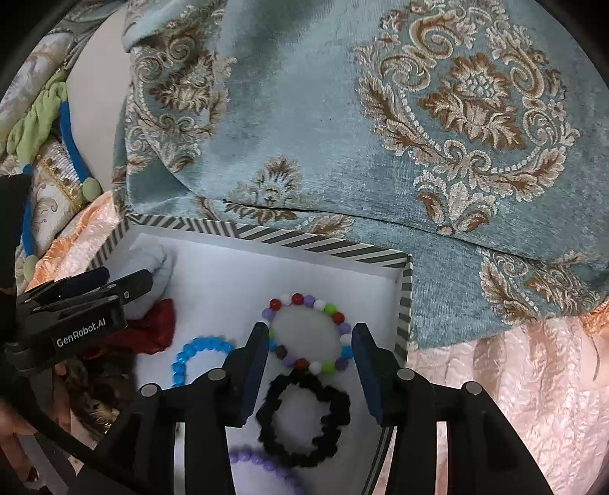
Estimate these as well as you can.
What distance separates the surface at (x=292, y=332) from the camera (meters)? 0.171m.
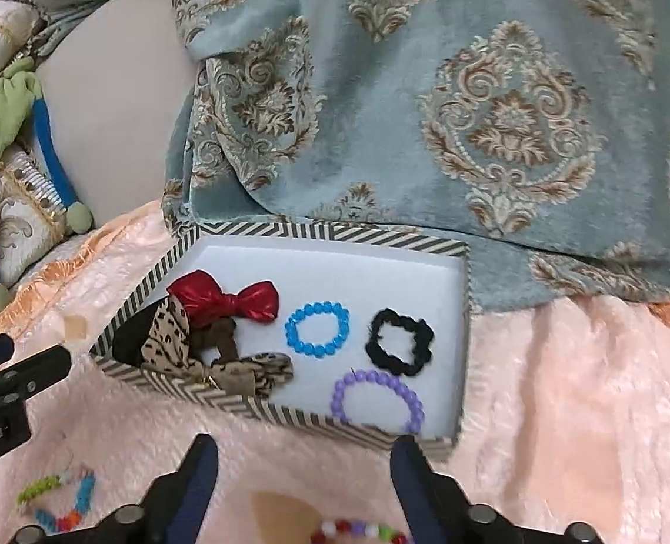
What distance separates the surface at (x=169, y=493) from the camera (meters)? 0.070m.
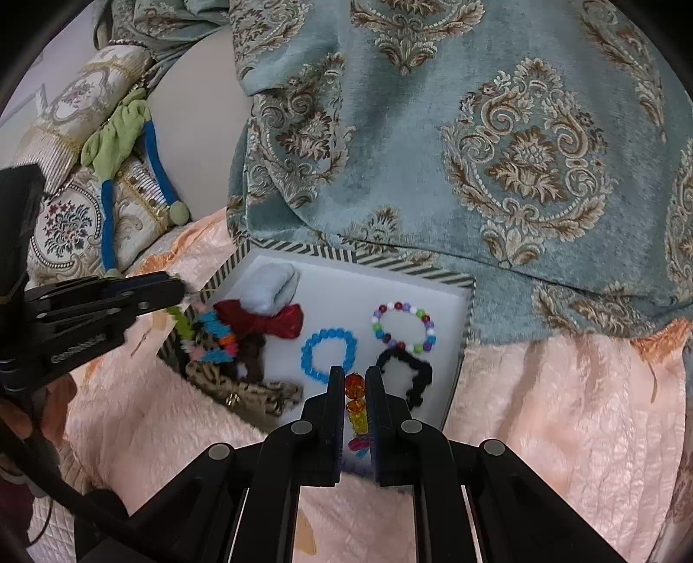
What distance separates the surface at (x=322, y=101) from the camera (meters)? 0.306m.
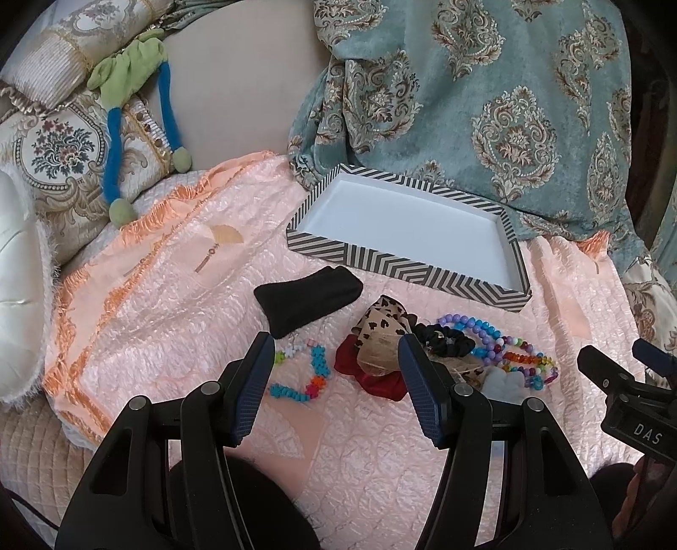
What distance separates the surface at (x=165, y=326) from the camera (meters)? 0.217m.
